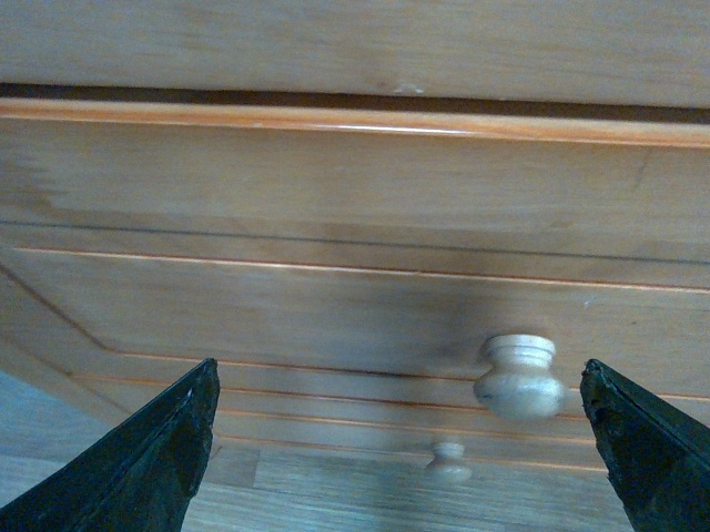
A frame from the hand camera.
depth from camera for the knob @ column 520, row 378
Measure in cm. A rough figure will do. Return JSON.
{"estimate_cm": 11}

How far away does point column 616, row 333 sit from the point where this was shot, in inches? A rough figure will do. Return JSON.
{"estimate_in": 4}

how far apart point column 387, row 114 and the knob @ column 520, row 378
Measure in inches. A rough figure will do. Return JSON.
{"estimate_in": 3}

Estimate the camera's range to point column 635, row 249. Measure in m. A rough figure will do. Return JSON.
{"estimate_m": 0.08}

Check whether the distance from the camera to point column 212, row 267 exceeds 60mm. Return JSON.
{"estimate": true}

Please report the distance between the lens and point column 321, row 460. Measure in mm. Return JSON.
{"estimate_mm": 409}

